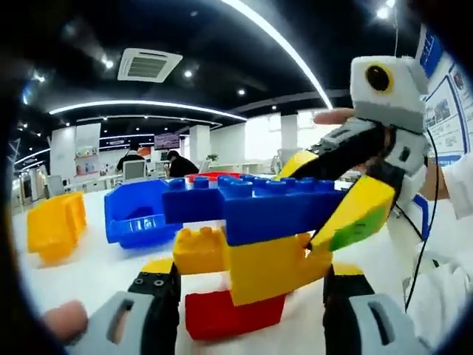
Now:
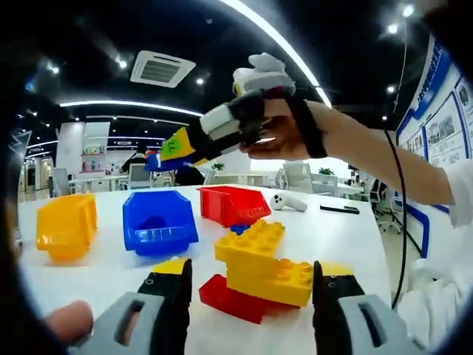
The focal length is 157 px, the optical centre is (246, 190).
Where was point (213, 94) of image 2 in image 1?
[202, 85]
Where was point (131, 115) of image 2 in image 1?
[122, 113]
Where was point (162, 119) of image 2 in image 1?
[153, 115]
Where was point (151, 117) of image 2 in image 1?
[142, 114]
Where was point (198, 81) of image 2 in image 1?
[186, 74]
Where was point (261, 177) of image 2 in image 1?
[257, 165]
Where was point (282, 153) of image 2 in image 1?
moved
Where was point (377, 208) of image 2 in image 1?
hidden
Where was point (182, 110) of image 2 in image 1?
[172, 104]
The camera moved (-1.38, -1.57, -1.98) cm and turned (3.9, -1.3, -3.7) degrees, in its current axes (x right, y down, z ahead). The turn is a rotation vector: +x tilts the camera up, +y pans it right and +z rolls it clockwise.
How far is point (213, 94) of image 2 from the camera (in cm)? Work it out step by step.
Same point in image 1: (202, 85)
Lens distortion: too large to triangulate
Depth by eye ≈ 306.0 cm
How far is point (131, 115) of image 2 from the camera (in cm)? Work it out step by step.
Same point in image 1: (122, 113)
Lens distortion: too large to triangulate
Depth by eye ≈ 336.9 cm
